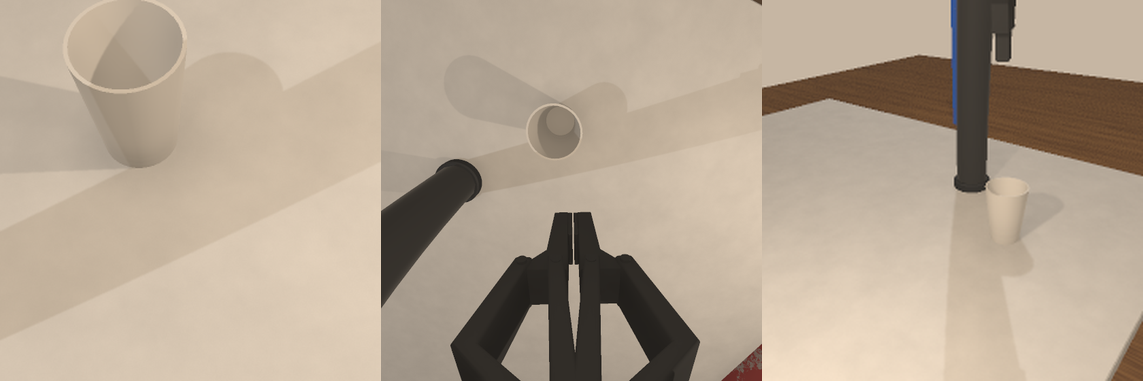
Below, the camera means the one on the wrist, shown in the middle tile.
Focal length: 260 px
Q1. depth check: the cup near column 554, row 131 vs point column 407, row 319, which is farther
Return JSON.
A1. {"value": "point column 407, row 319"}

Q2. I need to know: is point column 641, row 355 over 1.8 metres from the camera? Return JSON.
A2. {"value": false}

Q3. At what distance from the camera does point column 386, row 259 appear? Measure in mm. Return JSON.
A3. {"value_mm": 264}

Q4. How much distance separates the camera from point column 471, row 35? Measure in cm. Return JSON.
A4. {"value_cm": 43.0}

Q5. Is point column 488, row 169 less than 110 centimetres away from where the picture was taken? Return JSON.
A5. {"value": true}

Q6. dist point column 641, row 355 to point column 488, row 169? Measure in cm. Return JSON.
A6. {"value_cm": 66.4}

